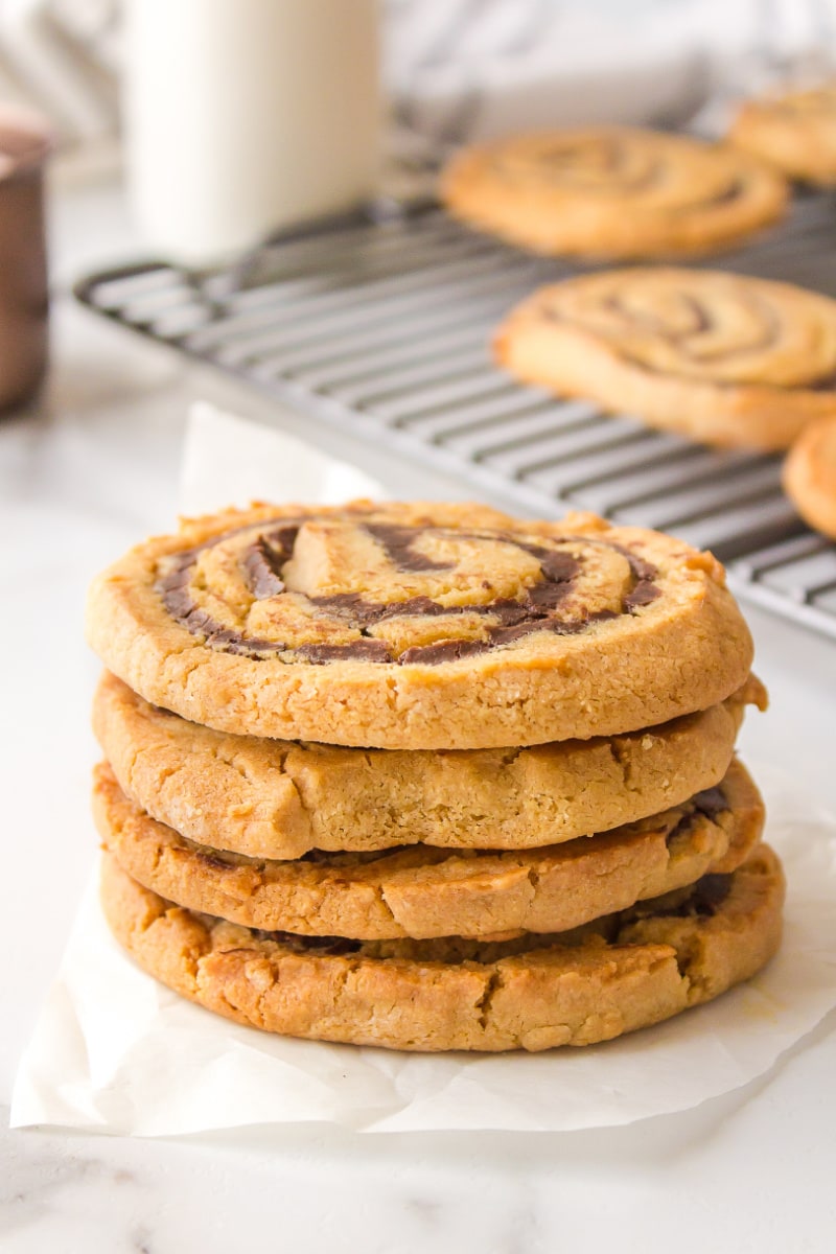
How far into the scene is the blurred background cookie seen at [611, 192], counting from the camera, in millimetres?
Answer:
Approx. 645 millimetres
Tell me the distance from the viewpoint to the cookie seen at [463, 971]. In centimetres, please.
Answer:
Approx. 32.7 centimetres
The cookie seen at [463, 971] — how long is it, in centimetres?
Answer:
Approx. 8.2 centimetres
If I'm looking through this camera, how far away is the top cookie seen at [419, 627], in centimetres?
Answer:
Approx. 33.1 centimetres
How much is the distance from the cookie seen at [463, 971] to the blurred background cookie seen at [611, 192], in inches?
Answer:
Approx. 14.0 inches
